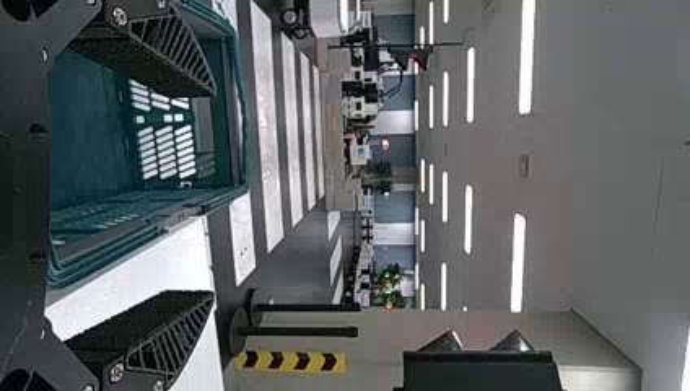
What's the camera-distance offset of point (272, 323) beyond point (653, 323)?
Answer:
3.1 feet
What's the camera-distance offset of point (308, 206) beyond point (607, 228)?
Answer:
8.6 feet
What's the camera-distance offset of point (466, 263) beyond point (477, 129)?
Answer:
2.9 feet
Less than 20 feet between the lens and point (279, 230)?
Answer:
Yes
